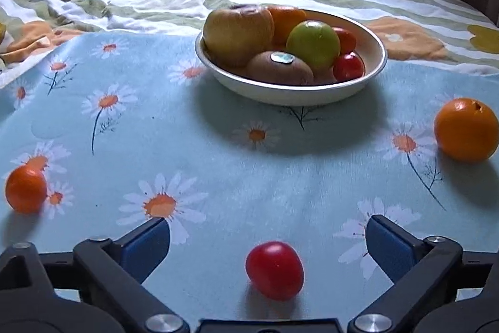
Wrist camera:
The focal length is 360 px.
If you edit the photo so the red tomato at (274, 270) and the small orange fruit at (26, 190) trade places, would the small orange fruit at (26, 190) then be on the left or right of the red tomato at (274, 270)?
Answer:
Right
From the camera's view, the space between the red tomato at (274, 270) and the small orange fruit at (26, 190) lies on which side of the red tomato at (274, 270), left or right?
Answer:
Left
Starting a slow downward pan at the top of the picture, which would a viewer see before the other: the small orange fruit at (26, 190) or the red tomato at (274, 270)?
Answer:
The small orange fruit
